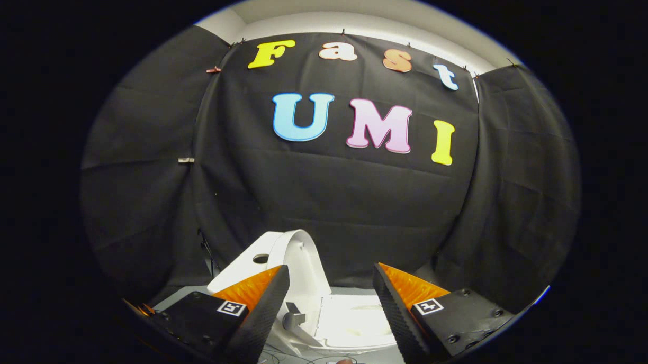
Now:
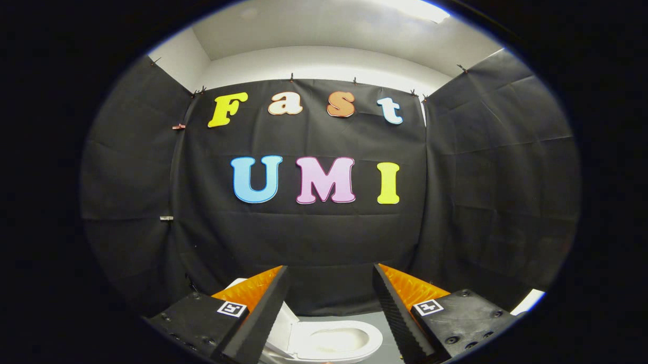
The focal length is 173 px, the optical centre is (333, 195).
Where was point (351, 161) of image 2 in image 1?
[409, 111]
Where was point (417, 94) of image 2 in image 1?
[469, 71]
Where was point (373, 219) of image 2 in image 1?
[424, 178]
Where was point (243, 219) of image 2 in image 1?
[279, 159]
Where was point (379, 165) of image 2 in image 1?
[436, 122]
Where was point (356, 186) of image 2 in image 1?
[412, 138]
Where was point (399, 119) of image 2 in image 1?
[455, 86]
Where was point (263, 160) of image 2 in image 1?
[312, 97]
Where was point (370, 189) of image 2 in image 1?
[426, 144]
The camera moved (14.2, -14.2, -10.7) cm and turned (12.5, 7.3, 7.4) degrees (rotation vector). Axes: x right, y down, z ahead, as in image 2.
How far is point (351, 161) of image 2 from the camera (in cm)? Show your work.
Same point in image 1: (409, 111)
Lens distortion: too large to triangulate
Depth by eye ≈ 106.5 cm
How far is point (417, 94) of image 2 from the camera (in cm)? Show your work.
Same point in image 1: (469, 71)
Lens distortion: too large to triangulate
Depth by eye ≈ 119.7 cm
